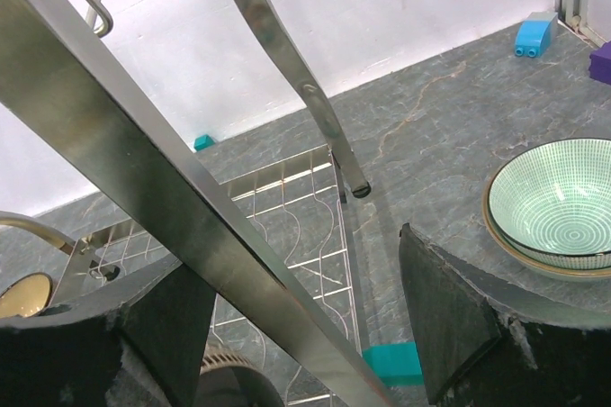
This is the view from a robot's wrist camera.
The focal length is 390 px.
1. how much to nudge the hand left or right for the pale green bowl located at <584, 193>
right 0.217 meters
2. From the fingertips, how far forward (along the gripper axis) is the pale green bowl located at <584, 193>?
0.112 meters
